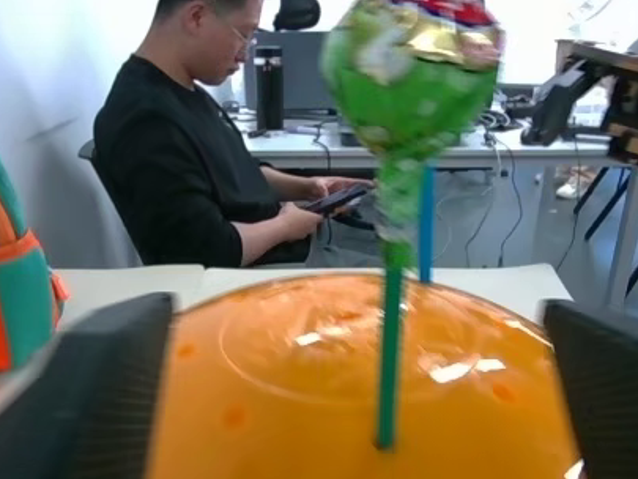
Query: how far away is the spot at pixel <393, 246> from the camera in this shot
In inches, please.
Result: Around 4.4 in.
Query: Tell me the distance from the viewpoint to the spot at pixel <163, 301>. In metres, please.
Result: Around 0.099 m.
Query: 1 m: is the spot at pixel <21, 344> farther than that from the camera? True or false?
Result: False.
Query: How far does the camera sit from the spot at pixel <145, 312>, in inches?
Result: Around 3.5 in.
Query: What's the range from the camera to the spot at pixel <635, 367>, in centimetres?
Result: Around 7.5 cm.
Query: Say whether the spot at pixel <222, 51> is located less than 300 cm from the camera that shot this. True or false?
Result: True.
